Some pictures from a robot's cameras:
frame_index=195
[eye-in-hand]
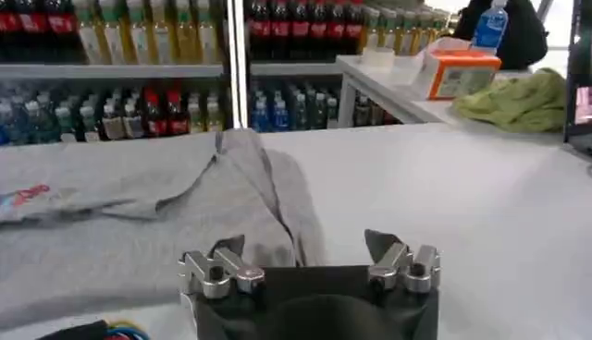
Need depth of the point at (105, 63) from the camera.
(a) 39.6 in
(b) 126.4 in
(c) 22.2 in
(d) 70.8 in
a

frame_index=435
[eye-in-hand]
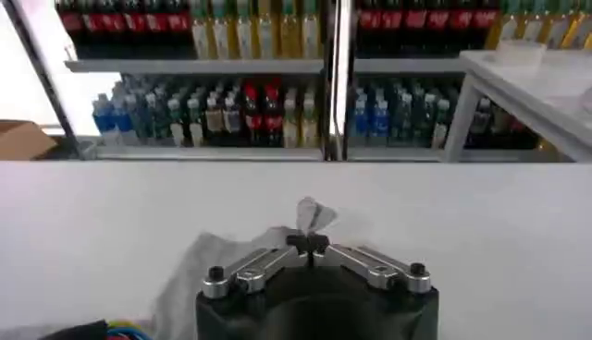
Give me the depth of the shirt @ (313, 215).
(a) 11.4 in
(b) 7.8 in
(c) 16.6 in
a

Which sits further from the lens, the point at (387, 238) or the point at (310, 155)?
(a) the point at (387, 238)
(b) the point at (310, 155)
b

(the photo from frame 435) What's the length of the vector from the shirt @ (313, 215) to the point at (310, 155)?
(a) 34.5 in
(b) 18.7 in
a

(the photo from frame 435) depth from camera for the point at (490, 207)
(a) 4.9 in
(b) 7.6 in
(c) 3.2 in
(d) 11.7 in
d

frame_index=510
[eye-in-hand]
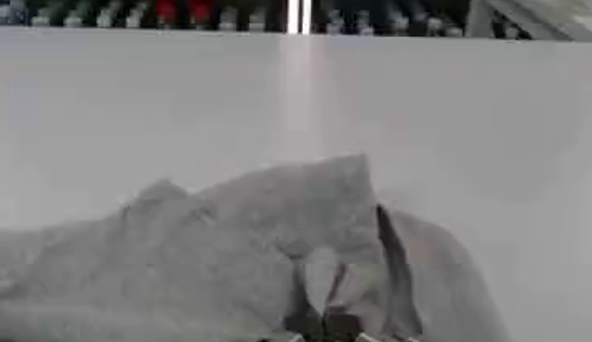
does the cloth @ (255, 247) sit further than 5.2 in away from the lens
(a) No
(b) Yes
b

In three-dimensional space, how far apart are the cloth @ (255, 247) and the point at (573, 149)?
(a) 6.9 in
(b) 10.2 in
b

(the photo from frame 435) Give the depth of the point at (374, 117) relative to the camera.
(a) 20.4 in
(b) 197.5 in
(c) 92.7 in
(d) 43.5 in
d

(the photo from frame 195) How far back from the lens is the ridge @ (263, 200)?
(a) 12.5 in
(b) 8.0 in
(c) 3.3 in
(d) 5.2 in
a

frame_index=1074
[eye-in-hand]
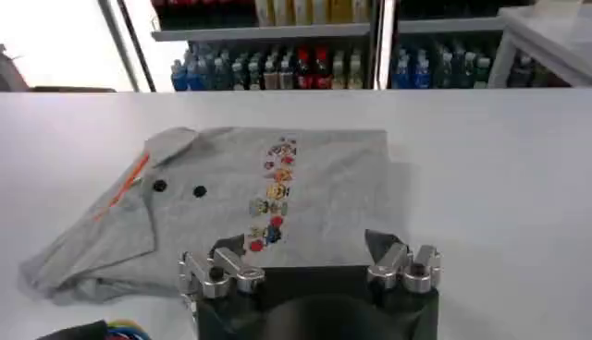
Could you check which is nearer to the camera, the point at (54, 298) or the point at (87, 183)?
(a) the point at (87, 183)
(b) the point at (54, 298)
b

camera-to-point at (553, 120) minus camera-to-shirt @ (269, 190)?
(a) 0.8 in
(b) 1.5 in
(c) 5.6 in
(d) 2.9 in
d

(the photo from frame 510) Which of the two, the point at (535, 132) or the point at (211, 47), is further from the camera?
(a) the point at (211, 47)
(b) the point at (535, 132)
a

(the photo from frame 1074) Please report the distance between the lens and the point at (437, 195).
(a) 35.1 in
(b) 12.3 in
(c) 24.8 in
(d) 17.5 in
b

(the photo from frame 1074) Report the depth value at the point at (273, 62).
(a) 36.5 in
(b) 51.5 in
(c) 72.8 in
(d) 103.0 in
b

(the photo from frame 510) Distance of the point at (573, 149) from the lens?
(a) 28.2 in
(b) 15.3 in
b

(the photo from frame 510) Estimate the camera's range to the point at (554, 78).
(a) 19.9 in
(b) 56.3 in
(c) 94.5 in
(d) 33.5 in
a

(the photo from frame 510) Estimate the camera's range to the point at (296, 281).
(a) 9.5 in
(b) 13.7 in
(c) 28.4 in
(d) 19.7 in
a

